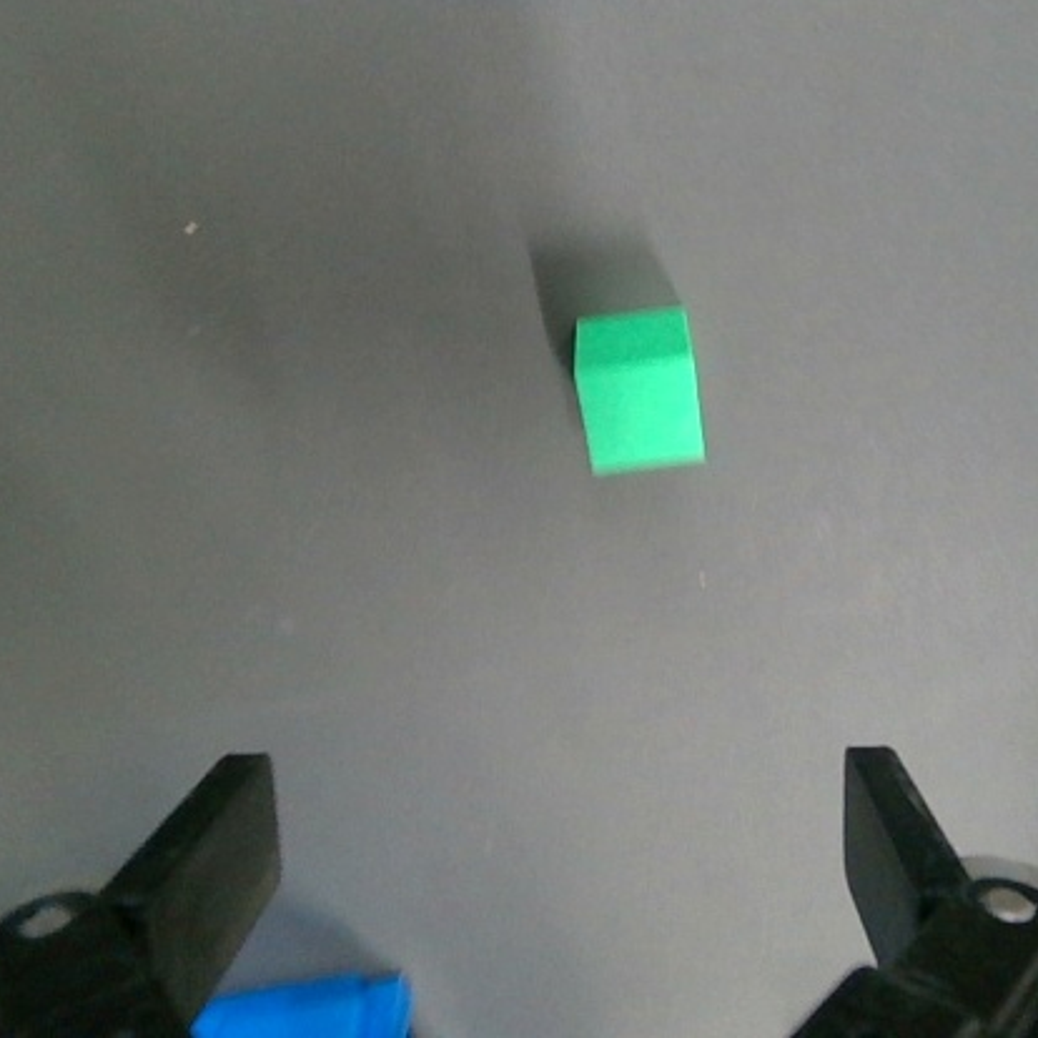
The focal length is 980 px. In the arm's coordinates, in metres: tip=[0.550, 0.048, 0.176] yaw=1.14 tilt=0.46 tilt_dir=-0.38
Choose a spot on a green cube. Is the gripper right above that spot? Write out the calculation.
Green cube: at (635, 354)
Where the gripper would land: (572, 396)
Gap right in the picture ≈ 0.020 m
Gap up in the picture ≈ 0.010 m
Picture right, in the arm's axes = (cos(yaw), sin(yaw)) = (cos(1.14), sin(1.14)) = (0.418, 0.909)
Picture up, in the arm's axes = (-sin(yaw), cos(yaw)) = (-0.909, 0.418)
Move = gap right * picture right + gap up * picture up = 0.020 * (0.418, 0.909) + 0.010 * (-0.909, 0.418) = (-0.001, 0.022) m
New position = tip + move = (0.550, 0.048) + (-0.001, 0.022) = (0.549, 0.070) m
Length of the move = sqrt((-0.001)^2 + 0.022^2) = 0.022 m
Lined up (within 0.02 m)? 0.022 >= 0.02, so no
